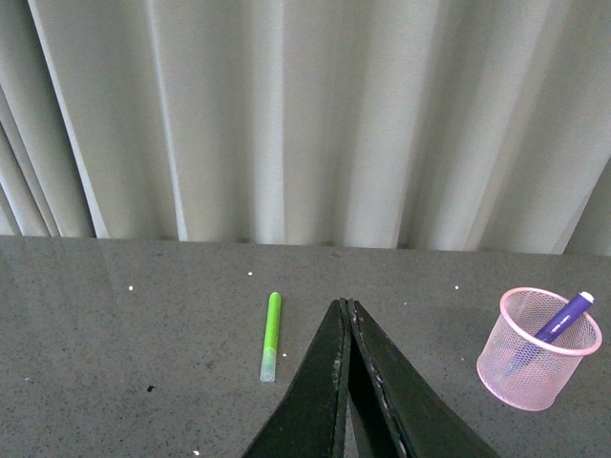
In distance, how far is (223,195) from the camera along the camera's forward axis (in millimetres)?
624

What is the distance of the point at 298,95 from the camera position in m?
0.511

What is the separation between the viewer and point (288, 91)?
0.503m

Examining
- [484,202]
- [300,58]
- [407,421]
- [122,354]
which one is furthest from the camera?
[484,202]

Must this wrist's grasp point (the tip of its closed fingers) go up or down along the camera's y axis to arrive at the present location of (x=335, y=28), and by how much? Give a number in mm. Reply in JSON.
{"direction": "up", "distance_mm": 284}

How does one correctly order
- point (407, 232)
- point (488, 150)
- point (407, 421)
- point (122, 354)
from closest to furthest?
1. point (407, 421)
2. point (122, 354)
3. point (488, 150)
4. point (407, 232)

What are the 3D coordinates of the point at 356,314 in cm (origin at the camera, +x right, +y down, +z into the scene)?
(1.2, 1.9, 9.1)

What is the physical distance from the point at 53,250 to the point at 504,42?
0.713 metres

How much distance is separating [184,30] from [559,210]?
0.623 m

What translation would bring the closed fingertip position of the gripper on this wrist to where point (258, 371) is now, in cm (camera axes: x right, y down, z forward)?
(-6.1, 13.0, 31.9)

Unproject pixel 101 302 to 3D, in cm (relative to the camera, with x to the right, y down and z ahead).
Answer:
(-27.1, 9.1, 50.4)

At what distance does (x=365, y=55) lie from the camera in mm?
503

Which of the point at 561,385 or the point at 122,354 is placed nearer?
the point at 561,385

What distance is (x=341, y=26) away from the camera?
1.581ft

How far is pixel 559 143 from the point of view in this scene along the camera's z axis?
57.0cm

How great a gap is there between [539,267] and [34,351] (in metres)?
0.727

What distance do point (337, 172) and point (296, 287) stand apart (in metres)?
0.196

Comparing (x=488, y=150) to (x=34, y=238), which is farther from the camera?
(x=34, y=238)

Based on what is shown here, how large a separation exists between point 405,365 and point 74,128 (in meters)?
0.579

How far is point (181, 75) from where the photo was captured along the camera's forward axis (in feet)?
1.633

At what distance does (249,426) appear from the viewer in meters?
0.365

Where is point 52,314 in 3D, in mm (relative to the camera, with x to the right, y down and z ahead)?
(-323, 102, 481)

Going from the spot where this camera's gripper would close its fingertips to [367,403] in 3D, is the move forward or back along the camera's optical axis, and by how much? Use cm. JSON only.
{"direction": "back", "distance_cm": 2.8}

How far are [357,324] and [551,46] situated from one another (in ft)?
1.900

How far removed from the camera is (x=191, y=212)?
0.612 meters

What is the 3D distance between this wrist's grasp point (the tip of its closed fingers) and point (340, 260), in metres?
0.517

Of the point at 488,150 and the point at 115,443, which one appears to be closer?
the point at 115,443
